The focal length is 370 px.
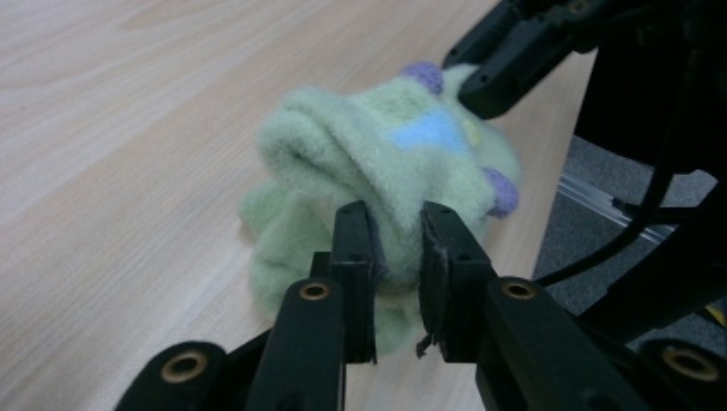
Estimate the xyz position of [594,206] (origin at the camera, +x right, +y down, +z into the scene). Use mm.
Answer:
(682, 2, 1096)

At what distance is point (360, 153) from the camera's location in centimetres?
9.3

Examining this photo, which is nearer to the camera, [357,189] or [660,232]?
[357,189]

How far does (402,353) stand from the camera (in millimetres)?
144

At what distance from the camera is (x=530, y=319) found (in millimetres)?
61

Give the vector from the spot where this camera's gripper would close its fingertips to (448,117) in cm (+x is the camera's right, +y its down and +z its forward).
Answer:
(2.0, -3.9, 1.7)

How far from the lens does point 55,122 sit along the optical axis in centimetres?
16.6

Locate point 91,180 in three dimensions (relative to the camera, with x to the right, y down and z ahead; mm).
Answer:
(-114, -11, 155)

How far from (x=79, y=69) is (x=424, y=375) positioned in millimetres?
217

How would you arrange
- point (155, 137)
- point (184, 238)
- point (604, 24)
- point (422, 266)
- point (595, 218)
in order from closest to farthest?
point (422, 266) → point (604, 24) → point (184, 238) → point (155, 137) → point (595, 218)

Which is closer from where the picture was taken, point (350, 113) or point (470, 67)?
point (350, 113)

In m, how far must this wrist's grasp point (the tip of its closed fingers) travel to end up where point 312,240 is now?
0.03

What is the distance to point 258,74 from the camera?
210mm

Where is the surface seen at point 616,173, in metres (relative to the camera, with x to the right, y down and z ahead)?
(0.820, -0.104, 1.200)

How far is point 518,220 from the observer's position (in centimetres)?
19.3

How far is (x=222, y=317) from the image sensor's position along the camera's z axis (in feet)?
0.45

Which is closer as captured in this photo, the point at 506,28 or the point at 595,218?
the point at 506,28

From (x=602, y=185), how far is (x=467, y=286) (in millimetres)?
1303

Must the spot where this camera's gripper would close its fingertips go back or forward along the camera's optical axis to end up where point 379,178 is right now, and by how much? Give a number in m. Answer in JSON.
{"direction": "back", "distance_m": 0.019}

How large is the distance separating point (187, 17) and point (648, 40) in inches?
9.17

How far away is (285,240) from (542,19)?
122mm

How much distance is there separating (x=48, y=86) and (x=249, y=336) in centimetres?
15.6

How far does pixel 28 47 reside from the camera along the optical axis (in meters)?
0.18

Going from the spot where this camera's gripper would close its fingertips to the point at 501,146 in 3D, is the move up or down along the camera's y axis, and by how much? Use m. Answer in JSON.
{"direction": "up", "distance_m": 0.032}

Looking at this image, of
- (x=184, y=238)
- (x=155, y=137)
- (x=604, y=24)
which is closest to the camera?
(x=604, y=24)

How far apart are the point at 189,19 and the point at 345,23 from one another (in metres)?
0.10

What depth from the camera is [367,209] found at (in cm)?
10.1
